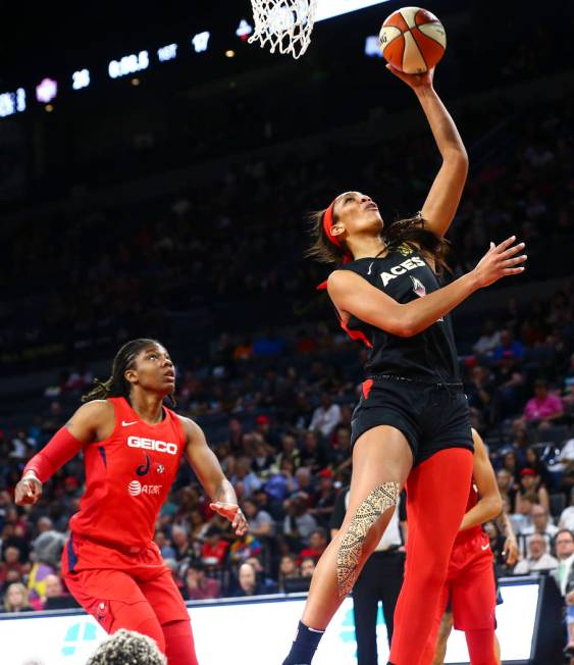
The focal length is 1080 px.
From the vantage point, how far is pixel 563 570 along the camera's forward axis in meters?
9.26

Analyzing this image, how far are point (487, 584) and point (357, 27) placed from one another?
33.8 feet

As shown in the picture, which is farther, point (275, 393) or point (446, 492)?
point (275, 393)

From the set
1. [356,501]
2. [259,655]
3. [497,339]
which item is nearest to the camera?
[356,501]

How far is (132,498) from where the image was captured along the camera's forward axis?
18.5 ft

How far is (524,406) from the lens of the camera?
14250mm

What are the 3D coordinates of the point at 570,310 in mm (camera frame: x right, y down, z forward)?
(4066, -314, 15422)

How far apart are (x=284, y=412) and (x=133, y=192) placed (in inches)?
497

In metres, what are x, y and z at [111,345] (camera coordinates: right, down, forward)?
(-3.65, 0.27, 22.38)

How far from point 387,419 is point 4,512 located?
1241 cm

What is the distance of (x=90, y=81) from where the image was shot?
1892cm

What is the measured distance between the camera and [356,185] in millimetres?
22484

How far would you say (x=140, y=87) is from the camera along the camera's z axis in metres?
18.3

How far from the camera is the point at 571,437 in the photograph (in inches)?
492

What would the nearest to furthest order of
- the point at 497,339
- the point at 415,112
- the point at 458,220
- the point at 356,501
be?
1. the point at 356,501
2. the point at 497,339
3. the point at 458,220
4. the point at 415,112

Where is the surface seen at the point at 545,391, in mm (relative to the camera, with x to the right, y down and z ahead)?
(3282, 743, 13625)

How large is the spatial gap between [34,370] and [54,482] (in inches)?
272

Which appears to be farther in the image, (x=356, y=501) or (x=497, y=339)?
(x=497, y=339)

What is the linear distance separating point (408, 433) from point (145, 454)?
1931 mm

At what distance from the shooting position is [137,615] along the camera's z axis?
5.21 m

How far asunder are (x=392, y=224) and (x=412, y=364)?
784 millimetres

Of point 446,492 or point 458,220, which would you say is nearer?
point 446,492

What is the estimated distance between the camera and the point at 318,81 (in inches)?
1017
